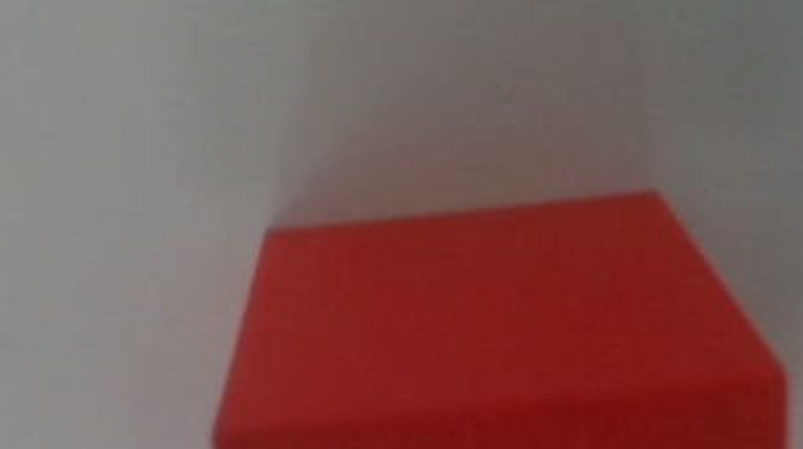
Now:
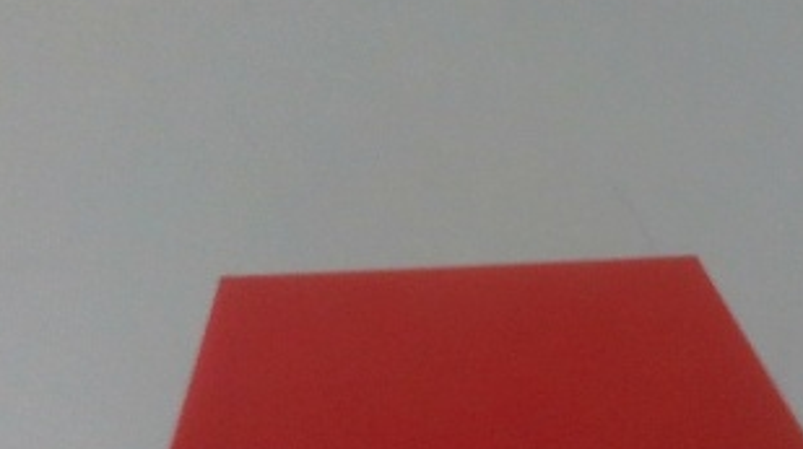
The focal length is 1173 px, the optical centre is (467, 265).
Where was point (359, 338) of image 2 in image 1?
moved
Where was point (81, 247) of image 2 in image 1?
out of view
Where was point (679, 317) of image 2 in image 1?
moved
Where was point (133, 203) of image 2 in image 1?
out of view
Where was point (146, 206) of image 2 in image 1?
out of view
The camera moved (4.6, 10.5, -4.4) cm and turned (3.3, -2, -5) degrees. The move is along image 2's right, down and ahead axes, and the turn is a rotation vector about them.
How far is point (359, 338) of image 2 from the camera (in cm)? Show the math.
In image 1: it moved, so can't triangulate
Depth by eye ≈ 11.3 cm
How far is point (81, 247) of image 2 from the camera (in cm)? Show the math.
In image 1: out of view, so can't triangulate
Depth by eye ≈ 22.3 cm
